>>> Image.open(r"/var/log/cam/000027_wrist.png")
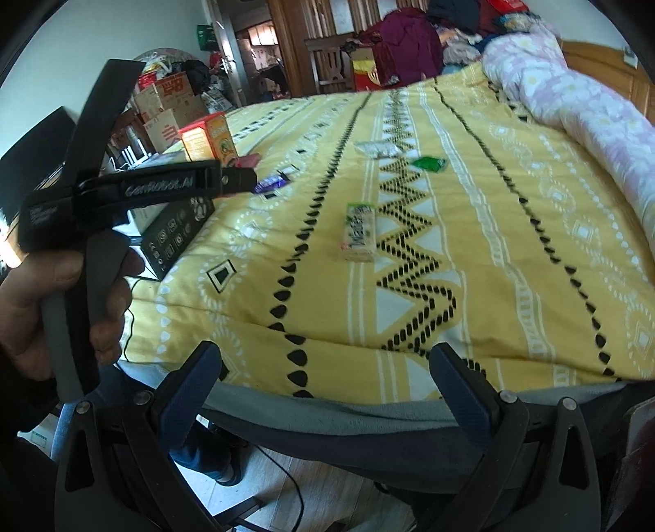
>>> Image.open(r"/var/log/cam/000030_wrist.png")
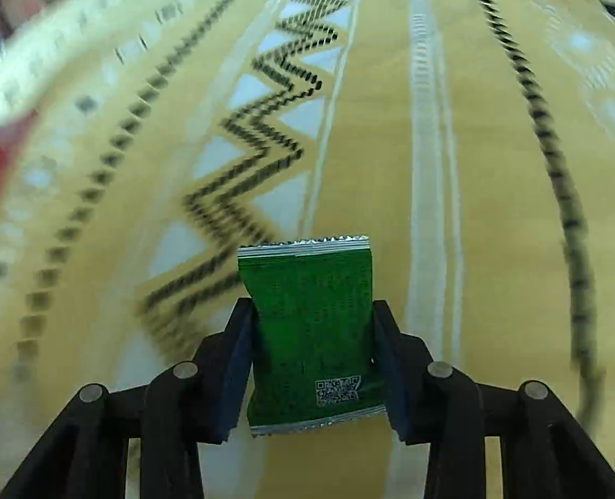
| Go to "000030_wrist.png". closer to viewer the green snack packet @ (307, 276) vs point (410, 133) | The green snack packet @ (307, 276). |
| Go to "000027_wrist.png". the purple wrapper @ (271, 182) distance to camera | 0.447 m. |
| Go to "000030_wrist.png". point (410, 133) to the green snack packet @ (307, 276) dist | 0.132 m. |
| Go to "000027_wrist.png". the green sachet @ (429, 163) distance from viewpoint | 0.408 m. |
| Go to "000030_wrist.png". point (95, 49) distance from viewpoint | 0.329 m. |
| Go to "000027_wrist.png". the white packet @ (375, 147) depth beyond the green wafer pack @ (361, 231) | 0.193 m. |
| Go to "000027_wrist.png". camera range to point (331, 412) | 0.178 m. |
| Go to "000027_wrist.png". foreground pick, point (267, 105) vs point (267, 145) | Point (267, 145). |
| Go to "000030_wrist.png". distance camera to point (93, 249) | 0.189 m. |
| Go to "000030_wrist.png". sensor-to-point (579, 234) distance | 0.139 m. |
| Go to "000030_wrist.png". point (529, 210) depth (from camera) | 0.152 m. |
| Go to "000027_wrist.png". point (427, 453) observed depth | 0.149 m. |
